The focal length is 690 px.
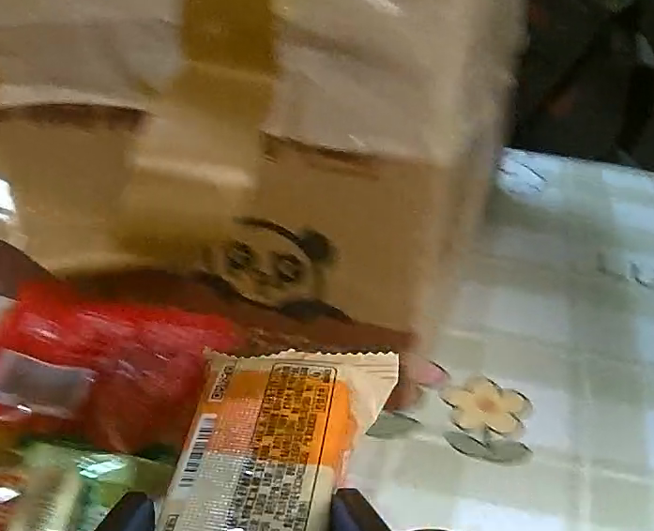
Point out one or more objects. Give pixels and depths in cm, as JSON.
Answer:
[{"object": "red packet", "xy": [93, 371], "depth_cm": 21.8}, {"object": "green packet", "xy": [74, 479], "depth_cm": 17.7}, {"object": "long orange-and-white snack bar", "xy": [257, 493], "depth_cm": 12.7}]

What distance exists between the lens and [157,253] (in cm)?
18.0

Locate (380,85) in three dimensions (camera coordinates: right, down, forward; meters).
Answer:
(0.014, -0.046, 0.175)

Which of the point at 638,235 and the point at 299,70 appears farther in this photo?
the point at 638,235

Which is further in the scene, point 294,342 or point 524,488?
point 294,342

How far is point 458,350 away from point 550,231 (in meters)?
0.12

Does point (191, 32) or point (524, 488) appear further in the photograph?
point (524, 488)

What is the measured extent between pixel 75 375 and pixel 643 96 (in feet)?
3.94

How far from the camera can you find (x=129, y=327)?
0.772 ft

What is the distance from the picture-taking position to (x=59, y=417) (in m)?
0.20

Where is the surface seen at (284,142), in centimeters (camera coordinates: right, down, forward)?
(-1.1, -3.4, 19.3)

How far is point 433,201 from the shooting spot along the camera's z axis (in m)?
0.19

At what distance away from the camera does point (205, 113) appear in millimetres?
169

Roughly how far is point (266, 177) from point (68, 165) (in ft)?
0.24

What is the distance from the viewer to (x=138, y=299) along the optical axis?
0.808 feet

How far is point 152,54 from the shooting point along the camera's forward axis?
0.623ft

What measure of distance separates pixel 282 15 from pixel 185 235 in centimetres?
6.3

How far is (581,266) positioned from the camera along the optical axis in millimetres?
320
